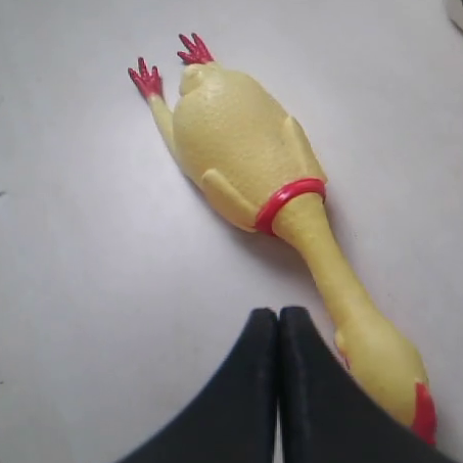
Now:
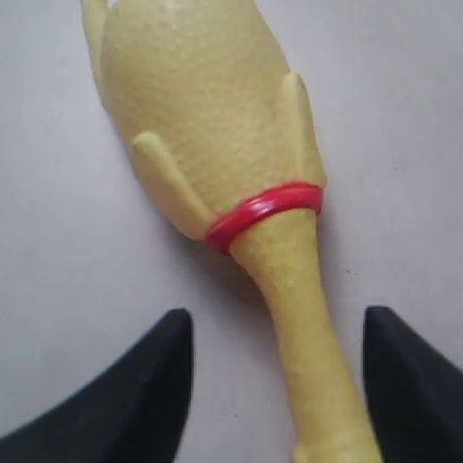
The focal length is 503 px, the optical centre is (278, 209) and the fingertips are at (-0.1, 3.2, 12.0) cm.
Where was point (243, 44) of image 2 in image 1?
[256, 106]
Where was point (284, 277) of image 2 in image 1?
[307, 233]
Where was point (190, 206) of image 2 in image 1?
[243, 206]
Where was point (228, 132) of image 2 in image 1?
[256, 157]
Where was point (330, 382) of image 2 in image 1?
[346, 287]
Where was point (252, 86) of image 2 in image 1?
[266, 128]
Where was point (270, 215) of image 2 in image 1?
[290, 199]
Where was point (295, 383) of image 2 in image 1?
[326, 291]
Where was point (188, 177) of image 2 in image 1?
[238, 189]
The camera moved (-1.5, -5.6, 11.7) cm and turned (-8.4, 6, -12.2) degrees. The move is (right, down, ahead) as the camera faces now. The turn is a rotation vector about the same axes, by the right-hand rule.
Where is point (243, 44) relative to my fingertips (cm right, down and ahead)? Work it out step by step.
Match in image 1: (256, 106)
Lens distortion: small, but the shift is too small to rely on once the turn is undone
Depth ≈ 19.2 cm
Right of the camera = (x - centre x) · depth / focal length = (243 - 278) · 19.2 / 503 = -1.3 cm
Down from the camera = (y - centre y) · depth / focal length = (44 - 209) · 19.2 / 503 = -6.3 cm
From the fingertips = (right, down, depth) - fingertips = (-1.3, -6.3, 19.2) - (-0.1, 3.2, 12.0) = (-1.2, -9.5, 7.2) cm
Between the fingers? no
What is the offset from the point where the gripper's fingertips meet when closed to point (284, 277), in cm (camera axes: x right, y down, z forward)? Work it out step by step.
Match in image 1: (307, 233)
Lens distortion: small
Corrected for the turn = (307, 233) rotated by (8.4, -6, 12.2) degrees = (257, 160)
Parallax in y = 160 - 277 = -117 px
Pixels from centre = 160 - 209 = -49 px
Depth = (focal length · move down - pixels from centre · move ahead) / parallax = (503 · (-5.6) - (-49) · 11.7) / (-117) = (-2816.8 - (-573.3)) / (-117) = -2243.5 / (-117) = 19.2 cm
Right of the camera = (x - centre x) · depth / focal length = (284 - 278) · 19.2 / 503 = 0.2 cm
Down from the camera = (y - centre y) · depth / focal length = (277 - 209) · 19.2 / 503 = 2.6 cm
From the fingertips = (right, down, depth) - fingertips = (0.2, 2.6, 19.2) - (-0.1, 3.2, 12.0) = (0.3, -0.6, 7.2) cm
Between the fingers? no
